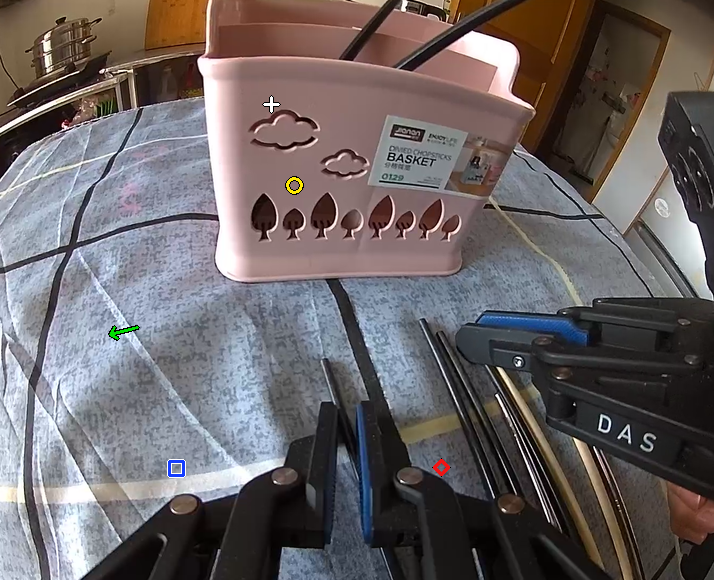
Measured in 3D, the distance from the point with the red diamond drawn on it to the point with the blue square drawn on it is ten centimetres.
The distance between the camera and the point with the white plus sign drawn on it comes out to ten centimetres.
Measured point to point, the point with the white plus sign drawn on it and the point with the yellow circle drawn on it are four centimetres apart.
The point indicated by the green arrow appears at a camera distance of twelve centimetres.
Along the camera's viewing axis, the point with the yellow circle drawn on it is thirteen centimetres out.
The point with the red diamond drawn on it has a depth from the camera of eleven centimetres.
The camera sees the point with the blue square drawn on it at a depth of nine centimetres.
